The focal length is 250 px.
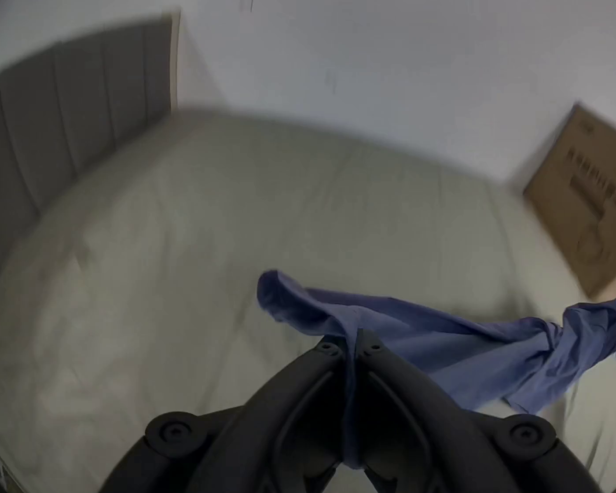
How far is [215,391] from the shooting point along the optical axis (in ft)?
0.824

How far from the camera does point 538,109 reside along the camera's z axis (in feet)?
1.771

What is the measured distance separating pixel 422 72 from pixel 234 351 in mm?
860

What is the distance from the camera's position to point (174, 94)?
761mm

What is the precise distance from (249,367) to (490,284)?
464 millimetres

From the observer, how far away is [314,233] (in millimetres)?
446

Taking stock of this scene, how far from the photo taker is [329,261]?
0.405m

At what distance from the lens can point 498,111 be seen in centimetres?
60.5

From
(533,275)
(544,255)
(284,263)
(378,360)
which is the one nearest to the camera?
(378,360)

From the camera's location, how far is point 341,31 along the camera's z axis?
556mm

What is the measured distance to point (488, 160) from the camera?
29.71 inches

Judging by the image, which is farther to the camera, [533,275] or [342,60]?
[342,60]

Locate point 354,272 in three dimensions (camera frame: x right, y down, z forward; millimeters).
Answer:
(75, 42, 397)

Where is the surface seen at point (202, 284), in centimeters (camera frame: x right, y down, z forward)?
(-15.3, 5.5, 34.4)

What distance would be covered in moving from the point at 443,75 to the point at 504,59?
238mm

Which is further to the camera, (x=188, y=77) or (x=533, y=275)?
(x=188, y=77)

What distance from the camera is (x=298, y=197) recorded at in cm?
50.9

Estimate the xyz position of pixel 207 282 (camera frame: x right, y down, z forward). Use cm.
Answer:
(-14.6, 5.4, 34.7)

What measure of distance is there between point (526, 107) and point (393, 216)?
28.54 inches

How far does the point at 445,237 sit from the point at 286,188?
0.366m

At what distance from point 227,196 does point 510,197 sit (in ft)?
3.175

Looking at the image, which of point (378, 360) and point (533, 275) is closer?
point (378, 360)

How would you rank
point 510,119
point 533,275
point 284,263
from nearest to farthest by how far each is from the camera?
point 284,263 → point 533,275 → point 510,119
